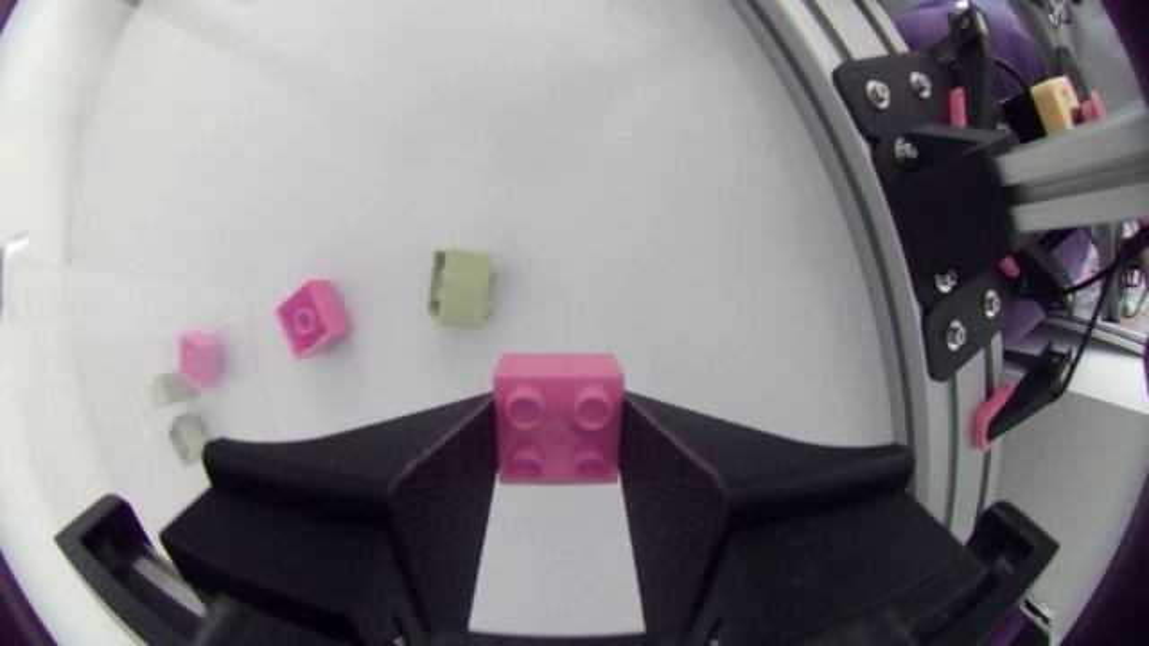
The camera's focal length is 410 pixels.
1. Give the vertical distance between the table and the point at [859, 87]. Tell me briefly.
It's 4.5 centimetres up.
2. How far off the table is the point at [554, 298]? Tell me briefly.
It's 0.0 centimetres up.
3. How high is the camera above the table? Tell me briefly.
The camera is at 18.8 centimetres.
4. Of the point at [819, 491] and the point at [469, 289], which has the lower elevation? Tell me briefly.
It's the point at [469, 289].
